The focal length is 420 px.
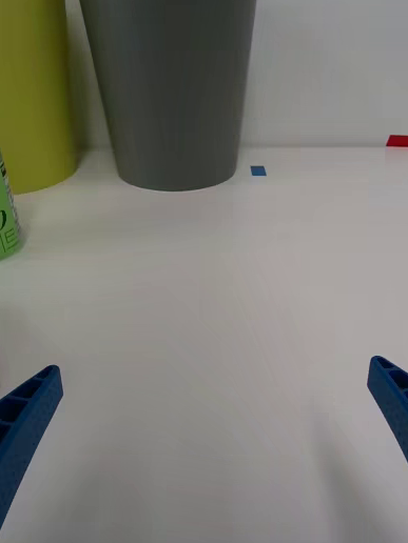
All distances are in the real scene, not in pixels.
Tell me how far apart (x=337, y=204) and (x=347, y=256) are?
4.46 inches

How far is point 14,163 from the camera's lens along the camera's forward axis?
18.25 inches

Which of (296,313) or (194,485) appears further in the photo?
(296,313)

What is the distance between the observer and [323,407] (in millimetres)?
232

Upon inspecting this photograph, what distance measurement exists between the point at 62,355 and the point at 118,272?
0.097m

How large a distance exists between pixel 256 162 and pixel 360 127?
0.187 m

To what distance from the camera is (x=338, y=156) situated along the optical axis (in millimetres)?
599

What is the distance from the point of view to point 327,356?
0.869ft

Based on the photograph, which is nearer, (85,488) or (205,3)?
(85,488)

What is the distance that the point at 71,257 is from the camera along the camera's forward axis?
0.367 m

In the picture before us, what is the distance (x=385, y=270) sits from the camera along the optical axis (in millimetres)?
345

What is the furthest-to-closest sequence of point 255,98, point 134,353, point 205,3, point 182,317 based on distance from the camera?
point 255,98 > point 205,3 > point 182,317 > point 134,353

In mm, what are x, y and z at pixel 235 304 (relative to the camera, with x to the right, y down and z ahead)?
(24, 25, 310)

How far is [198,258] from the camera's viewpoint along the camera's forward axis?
1.199 ft

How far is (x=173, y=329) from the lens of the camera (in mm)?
288

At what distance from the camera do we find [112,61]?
1.365 ft

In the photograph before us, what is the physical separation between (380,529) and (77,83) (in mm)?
591

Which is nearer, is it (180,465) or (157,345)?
(180,465)

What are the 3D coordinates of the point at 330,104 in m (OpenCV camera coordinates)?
(0.189, -0.250, 0.601)

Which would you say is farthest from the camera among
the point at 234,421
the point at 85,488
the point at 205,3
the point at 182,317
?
the point at 205,3

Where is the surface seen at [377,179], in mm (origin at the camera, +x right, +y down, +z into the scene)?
(225, -119, 521)

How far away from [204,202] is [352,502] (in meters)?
0.335

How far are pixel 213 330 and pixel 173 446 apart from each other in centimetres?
9.0
